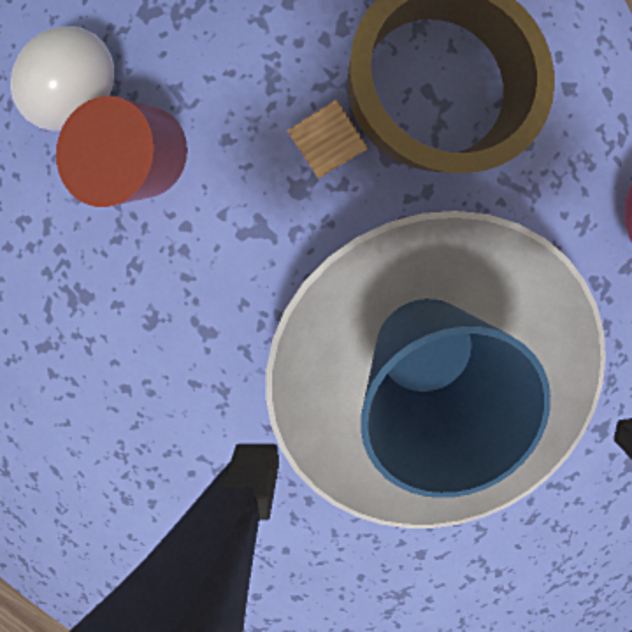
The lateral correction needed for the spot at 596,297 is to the right.
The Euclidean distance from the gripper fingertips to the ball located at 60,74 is 226 mm.
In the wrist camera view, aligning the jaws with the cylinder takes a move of 128 mm left and 80 mm up.
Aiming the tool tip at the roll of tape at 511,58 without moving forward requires 57 mm right and 130 mm up.
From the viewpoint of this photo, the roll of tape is 209 mm away.
